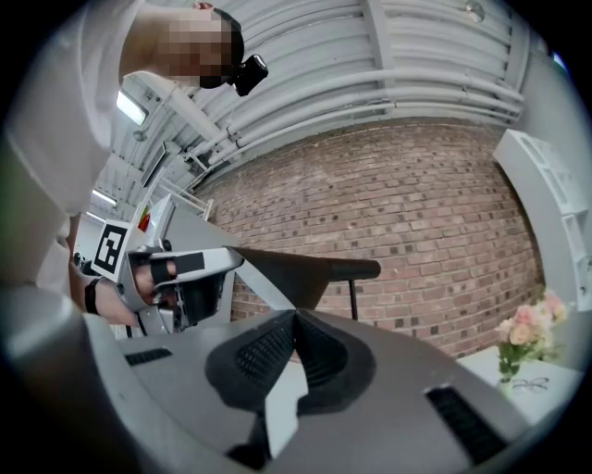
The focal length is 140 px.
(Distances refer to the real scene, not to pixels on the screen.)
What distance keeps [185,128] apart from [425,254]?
2.649 metres

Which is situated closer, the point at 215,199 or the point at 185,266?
the point at 185,266

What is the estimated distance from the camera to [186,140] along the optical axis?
1.420 metres

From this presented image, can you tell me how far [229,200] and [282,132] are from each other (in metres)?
0.843

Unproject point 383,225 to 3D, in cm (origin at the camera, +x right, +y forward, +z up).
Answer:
(46.1, 68.1, 5.5)

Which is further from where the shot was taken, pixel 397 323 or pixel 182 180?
pixel 182 180

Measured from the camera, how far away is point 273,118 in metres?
1.110

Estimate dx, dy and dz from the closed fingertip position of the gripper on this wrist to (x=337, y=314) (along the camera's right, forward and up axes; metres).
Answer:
(0.203, 0.516, -0.332)

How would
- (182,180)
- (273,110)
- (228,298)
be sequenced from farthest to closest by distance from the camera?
1. (182,180)
2. (273,110)
3. (228,298)

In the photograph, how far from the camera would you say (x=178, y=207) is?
1.853ft

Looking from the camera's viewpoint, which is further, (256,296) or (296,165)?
(296,165)

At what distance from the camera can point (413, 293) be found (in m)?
0.514

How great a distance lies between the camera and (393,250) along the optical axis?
0.619 meters

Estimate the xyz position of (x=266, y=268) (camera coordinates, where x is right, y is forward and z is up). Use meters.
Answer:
(-0.036, 0.162, -0.039)

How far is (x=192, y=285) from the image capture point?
0.463 feet

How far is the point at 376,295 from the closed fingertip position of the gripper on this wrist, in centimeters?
65.1

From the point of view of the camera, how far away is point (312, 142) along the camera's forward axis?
1.174 meters

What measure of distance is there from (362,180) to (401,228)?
1.276ft

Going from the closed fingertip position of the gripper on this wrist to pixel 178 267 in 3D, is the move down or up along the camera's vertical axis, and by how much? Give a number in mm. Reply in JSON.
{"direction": "up", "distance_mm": 21}

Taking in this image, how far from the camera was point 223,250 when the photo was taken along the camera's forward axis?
14.8 centimetres

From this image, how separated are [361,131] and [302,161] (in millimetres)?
590

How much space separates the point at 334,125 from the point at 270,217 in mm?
1130

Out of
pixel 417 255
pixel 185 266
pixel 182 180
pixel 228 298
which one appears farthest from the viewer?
pixel 182 180

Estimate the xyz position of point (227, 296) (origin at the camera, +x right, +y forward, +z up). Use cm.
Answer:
(-44.1, 79.2, -38.5)

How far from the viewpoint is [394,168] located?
0.761 metres

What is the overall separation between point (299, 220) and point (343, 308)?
0.574 meters

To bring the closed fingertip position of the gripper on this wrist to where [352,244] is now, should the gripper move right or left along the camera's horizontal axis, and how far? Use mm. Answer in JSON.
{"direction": "right", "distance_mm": 303}
